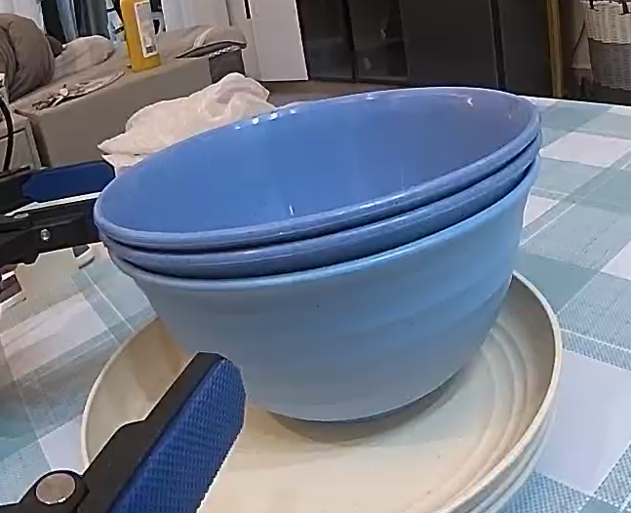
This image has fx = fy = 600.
What's the depth to the spot at [162, 300]? Tell me briefly. Answer: The camera is 0.198 metres from the spot at [162, 300].
What's the range from the camera to the spot at [581, 237]? Tell me briefly. Answer: Around 0.397 metres.
Determine whether the spot at [401, 110] or the spot at [49, 143] is closer to the camera. Tell me briefly. Answer: The spot at [401, 110] is closer to the camera.
Is the camera more than 0.2 metres away from the spot at [24, 384]? Answer yes or no. Answer: Yes
Camera-to-spot at [15, 437] range? Tell me briefly. Answer: It's roughly 0.330 metres from the lens.
